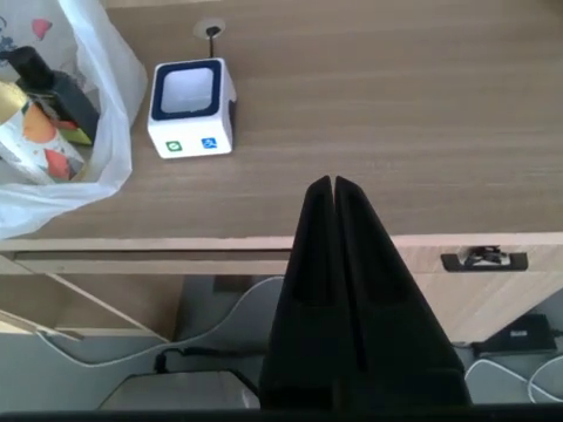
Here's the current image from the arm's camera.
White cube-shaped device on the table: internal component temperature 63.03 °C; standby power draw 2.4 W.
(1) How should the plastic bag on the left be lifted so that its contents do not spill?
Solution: Gather its upper edges and lift upright
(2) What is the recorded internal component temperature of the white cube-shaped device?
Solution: The recorded internal component temperature is 63.03 °C.
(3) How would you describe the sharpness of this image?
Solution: The image is somewhat soft, with fine details lacking crispness.
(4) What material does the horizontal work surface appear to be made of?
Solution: Wood or wood-effect laminate
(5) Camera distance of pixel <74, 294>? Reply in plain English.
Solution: It's about 1082 millimetres away.
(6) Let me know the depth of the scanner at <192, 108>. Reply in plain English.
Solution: The camera is 475 millimetres from the scanner at <192, 108>.
